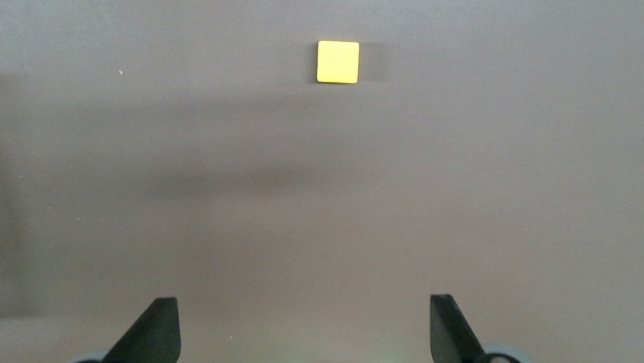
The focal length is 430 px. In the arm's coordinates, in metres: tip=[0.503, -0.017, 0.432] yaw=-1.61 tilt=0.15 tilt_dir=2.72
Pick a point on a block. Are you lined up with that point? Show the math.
Block: pixel (338, 62)
Spot straight below the gripper: (338, 110)
Error right in the image ~ 0.001 m
Error up in the image ~ 0.067 m
Image right, in the arm's axes = (cos(yaw), sin(yaw)) = (cos(-1.61), sin(-1.61)) = (-0.039, -0.999)
Image up, in the arm's axes = (-sin(yaw), cos(yaw)) = (0.999, -0.039)
Move = error right * image right + error up * image up = 0.001 * (-0.039, -0.999) + 0.067 * (0.999, -0.039) = (0.067, -0.004) m
New position = tip + move = (0.503, -0.017) + (0.067, -0.004) = (0.570, -0.021) m
Length of the move = sqrt(0.067**2 + (-0.004)**2) = 0.067 m
Lined up (within 0.02 m)? 0.067 >= 0.02, so no
